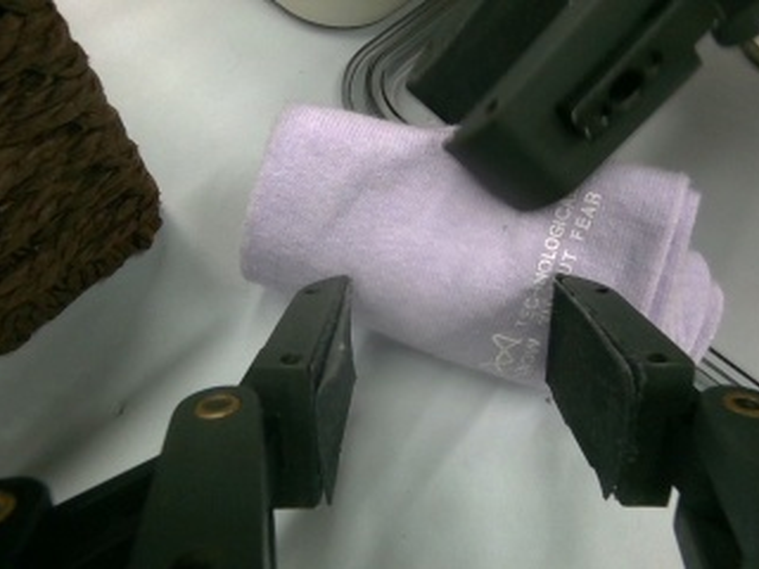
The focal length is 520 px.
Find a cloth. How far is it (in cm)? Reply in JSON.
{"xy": [411, 224], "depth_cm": 10.2}
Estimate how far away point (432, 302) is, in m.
0.103
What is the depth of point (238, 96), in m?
0.148
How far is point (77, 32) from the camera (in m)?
0.149
